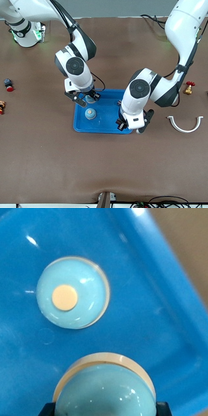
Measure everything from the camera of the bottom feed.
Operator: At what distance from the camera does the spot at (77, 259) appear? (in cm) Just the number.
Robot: 21.6
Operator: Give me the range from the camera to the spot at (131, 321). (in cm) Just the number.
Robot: 24.1
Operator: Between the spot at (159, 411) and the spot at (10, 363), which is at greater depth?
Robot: spot at (10, 363)
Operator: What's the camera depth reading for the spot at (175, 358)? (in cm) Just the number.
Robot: 24.2
